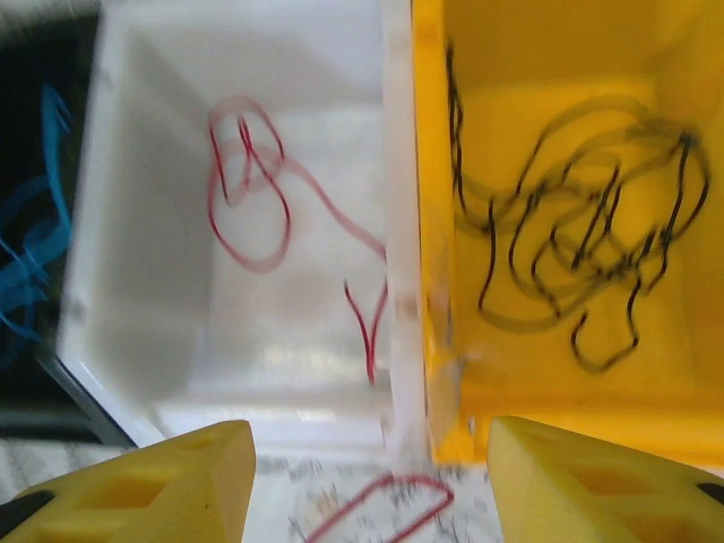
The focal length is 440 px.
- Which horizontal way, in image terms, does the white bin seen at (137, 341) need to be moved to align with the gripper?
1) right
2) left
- 1)
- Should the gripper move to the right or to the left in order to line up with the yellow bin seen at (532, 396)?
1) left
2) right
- 2)
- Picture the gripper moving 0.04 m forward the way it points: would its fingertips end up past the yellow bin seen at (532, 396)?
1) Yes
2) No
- 2)
